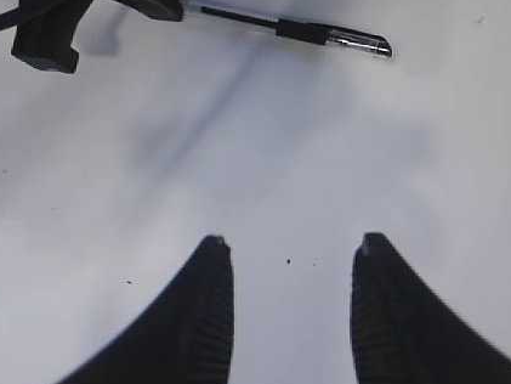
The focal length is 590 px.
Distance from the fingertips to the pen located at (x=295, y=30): 24cm.
